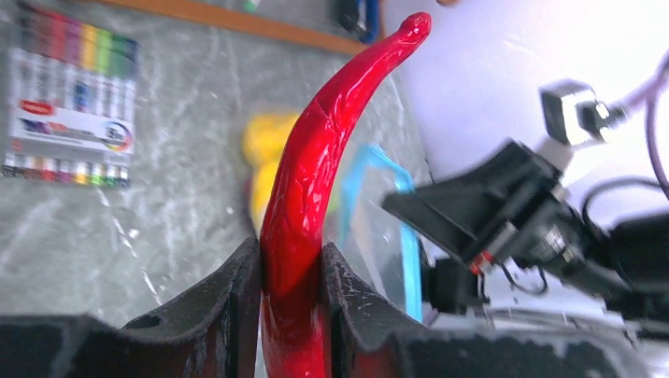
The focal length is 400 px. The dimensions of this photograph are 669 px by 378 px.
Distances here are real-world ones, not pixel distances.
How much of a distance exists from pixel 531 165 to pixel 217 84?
331 millimetres

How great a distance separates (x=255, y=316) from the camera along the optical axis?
0.12m

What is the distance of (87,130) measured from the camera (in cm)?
32.7

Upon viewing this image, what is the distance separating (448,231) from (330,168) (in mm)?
230

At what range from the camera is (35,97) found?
30.1cm

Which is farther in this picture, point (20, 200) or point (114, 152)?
point (114, 152)

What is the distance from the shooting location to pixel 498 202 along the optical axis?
324 mm

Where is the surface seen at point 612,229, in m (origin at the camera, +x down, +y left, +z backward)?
(0.031, -0.215, -0.323)

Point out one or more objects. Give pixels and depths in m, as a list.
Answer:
- red chili (327, 158): 0.134 m

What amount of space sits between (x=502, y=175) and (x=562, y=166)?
0.147ft

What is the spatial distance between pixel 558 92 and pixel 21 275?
43.0cm

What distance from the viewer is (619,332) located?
55.5 centimetres

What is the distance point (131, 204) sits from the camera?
14.27 inches

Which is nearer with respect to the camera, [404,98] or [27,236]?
[27,236]

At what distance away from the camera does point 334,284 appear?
0.10 m

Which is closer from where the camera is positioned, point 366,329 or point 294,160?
point 366,329

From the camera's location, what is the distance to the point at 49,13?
31.3 centimetres

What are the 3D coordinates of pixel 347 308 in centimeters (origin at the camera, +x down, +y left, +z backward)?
(2.5, -0.3, -8.3)
